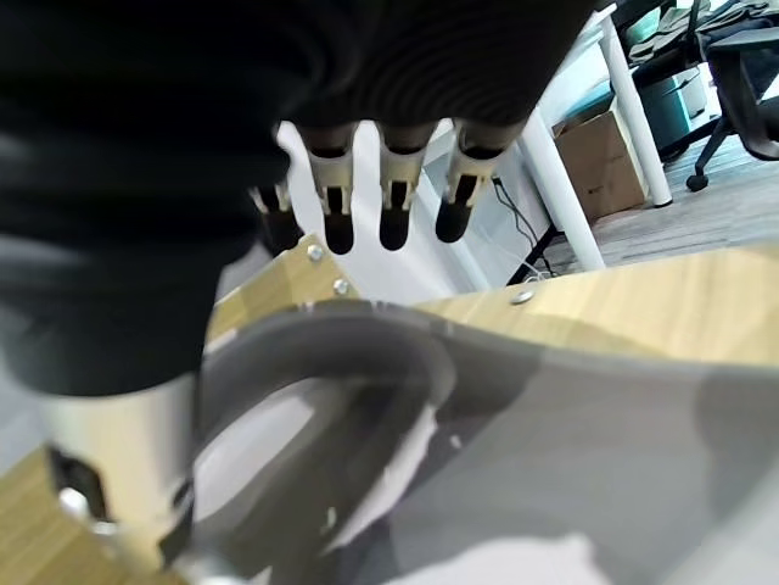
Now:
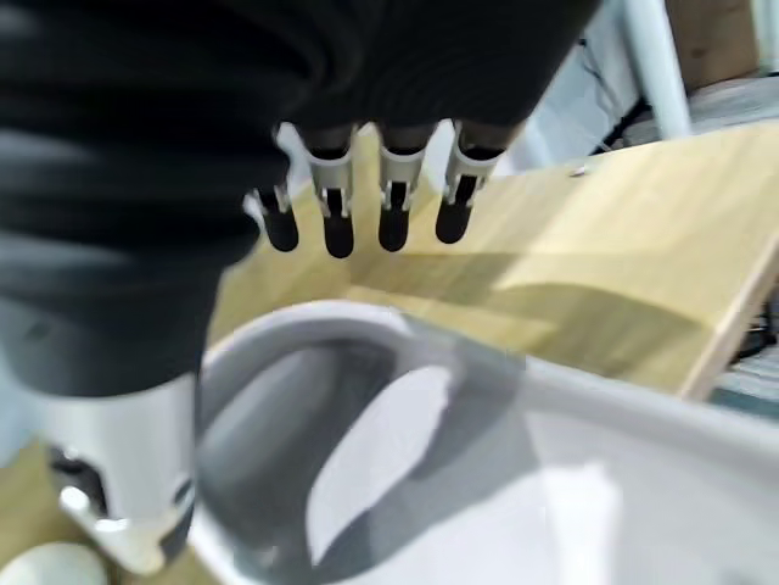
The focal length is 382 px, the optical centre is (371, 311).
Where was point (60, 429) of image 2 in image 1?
on the gripper
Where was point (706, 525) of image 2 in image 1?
out of view
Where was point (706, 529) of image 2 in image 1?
out of view
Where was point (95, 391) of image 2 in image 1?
on the gripper
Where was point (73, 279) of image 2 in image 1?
on the gripper
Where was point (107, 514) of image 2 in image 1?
on the gripper
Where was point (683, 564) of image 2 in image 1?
out of view
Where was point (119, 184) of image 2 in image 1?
on the gripper
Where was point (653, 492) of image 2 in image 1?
out of view
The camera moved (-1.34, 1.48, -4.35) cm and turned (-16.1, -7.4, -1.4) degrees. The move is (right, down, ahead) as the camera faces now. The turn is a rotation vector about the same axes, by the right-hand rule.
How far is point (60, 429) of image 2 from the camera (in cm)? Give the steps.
Same point in image 1: it moves with the camera, so can't triangulate
Depth by eye ≈ 6.0 cm
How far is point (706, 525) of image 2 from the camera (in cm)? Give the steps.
Same point in image 1: out of view, so can't triangulate
Depth by eye ≈ 8.1 cm
